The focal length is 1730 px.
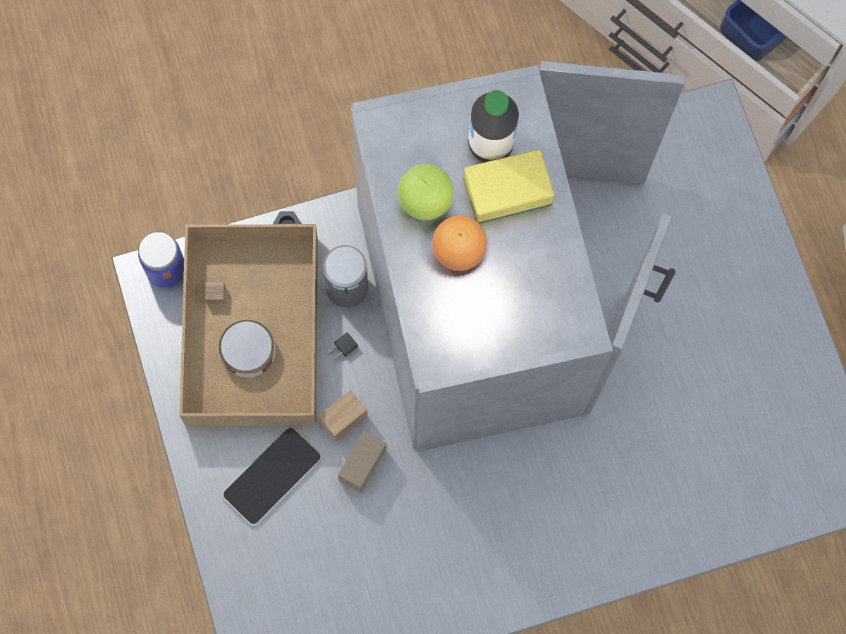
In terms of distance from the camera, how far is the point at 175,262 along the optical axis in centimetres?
263.2

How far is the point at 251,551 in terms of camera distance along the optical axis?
8.534 ft

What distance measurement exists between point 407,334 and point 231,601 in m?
0.57

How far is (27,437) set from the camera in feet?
11.54

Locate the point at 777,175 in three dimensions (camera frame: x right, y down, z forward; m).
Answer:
(0.755, -0.302, 3.688)

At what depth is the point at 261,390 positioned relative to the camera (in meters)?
2.66

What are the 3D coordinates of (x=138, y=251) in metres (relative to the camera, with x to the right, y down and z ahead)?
(-0.430, -0.098, 2.618)

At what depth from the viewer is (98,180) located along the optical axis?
3.66 metres

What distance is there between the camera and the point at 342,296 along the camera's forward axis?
2.64 metres

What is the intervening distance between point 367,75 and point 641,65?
1.942 feet

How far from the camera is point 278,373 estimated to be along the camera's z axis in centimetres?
267.1

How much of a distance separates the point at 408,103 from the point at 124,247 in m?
1.41

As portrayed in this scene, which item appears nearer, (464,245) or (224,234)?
(464,245)

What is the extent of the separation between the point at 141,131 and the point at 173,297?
1.08 metres

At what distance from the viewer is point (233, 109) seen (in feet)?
12.18

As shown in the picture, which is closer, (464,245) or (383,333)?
(464,245)

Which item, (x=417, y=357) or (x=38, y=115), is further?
(x=38, y=115)
